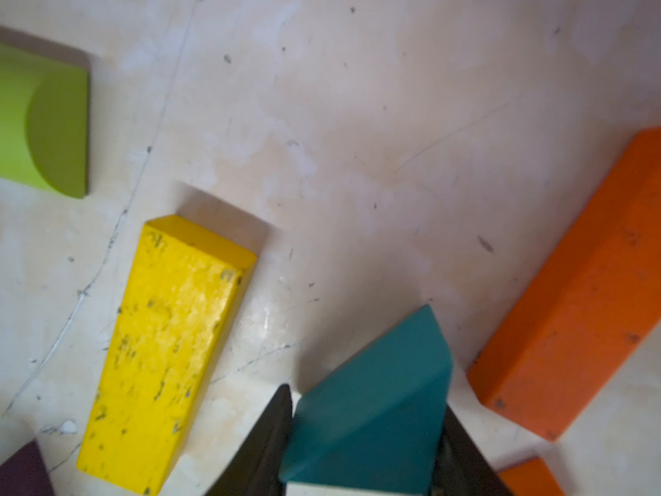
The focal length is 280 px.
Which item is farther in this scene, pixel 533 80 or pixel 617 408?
pixel 617 408

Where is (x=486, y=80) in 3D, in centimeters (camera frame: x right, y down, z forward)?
(4.5, -4.5, 7.8)

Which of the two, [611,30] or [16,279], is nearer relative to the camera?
[611,30]

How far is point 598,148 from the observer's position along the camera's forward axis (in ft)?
0.264

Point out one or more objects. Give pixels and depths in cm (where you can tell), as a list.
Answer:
- teal triangle (372,403)
- yellow bar (166,347): 8.7 cm
- orange bar (608,279): 7.7 cm

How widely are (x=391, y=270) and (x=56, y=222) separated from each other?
0.111m

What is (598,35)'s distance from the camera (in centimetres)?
7.4

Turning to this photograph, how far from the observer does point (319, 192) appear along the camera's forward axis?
8.8cm

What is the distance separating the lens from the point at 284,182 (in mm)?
88

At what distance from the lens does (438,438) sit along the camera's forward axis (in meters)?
0.072

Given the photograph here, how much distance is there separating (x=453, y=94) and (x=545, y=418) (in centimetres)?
10.0

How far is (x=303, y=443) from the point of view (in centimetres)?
8.2

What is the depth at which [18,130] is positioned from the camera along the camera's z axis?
7.2 centimetres

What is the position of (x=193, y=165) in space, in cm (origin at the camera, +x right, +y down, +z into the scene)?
(-4.2, -2.4, 8.8)

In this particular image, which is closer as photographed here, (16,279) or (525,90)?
(525,90)

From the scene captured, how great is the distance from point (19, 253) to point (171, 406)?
7.0 centimetres

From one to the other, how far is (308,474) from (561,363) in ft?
0.266

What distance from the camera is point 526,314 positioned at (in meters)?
0.087
